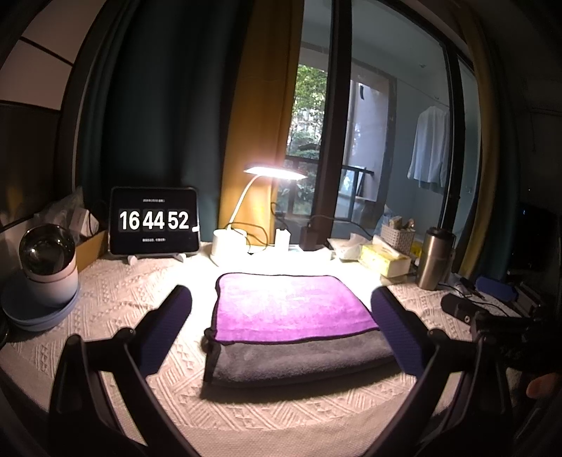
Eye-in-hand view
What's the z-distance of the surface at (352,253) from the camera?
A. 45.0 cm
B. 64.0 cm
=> B
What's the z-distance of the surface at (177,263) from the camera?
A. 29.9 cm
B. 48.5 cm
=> B
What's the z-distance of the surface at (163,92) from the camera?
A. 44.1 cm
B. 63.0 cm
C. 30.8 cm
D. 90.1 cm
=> A
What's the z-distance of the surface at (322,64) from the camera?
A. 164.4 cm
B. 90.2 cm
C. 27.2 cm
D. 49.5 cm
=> A
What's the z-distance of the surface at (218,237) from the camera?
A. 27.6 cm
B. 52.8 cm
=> B
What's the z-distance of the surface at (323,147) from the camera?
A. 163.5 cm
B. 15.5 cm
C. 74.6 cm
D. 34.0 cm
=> C
